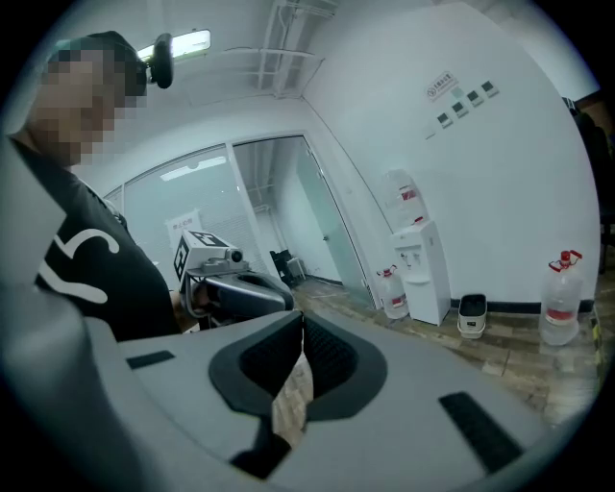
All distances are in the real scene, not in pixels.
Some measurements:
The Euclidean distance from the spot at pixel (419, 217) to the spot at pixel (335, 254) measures 135.1 centimeters.
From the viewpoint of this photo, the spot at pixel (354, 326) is 7.7 centimeters away.
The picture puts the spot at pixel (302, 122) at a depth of 160.6 centimeters.
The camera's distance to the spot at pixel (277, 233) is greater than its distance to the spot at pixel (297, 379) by 326.3 centimeters.
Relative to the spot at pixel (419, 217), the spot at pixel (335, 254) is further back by 122.8 centimeters.
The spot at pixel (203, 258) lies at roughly 16.3 centimeters from the camera.
